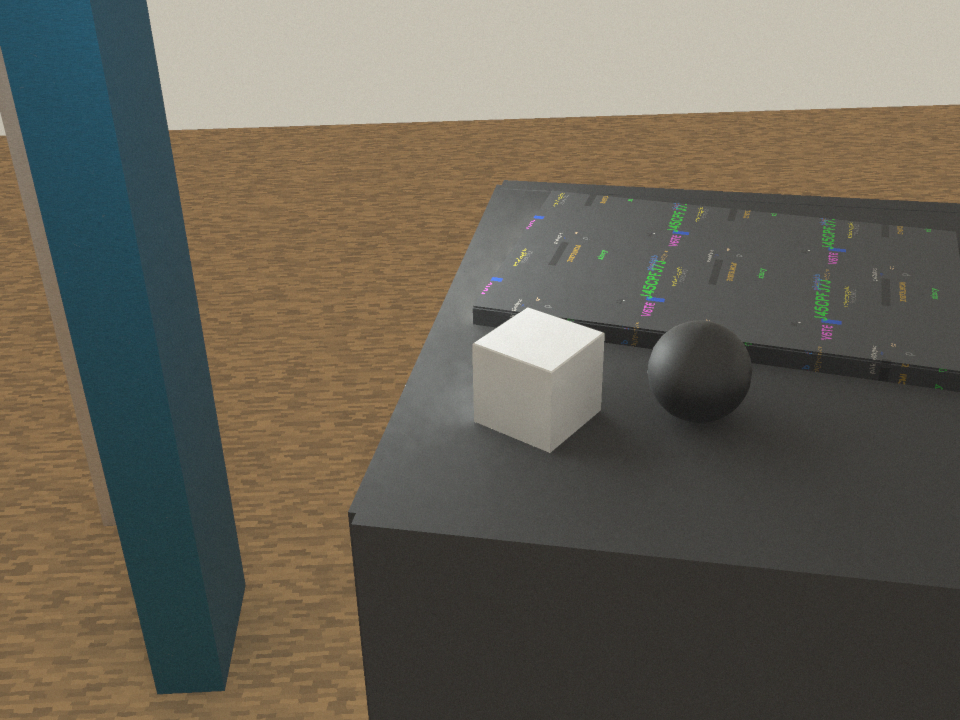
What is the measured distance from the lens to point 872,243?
58.4 cm

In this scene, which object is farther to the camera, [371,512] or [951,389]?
[951,389]

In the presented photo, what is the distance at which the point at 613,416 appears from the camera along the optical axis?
1.513ft

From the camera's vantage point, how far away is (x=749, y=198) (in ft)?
2.19

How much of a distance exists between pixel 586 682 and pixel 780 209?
347 mm

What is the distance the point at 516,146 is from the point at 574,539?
438.4 centimetres

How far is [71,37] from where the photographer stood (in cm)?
142.2

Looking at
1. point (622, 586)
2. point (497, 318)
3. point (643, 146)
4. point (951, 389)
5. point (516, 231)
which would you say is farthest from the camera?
point (643, 146)

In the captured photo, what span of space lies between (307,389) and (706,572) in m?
2.66

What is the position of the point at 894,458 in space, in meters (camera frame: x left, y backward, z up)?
(-0.166, -0.432, -0.040)

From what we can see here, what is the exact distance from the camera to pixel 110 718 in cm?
200.4

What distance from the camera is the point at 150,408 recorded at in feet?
5.64

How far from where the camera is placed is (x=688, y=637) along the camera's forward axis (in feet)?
1.31

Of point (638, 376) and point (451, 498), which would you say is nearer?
point (451, 498)

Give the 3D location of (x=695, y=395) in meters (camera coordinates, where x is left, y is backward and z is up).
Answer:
(-0.087, -0.432, -0.014)

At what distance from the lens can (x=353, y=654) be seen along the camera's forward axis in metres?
2.13

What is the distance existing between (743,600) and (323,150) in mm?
4454
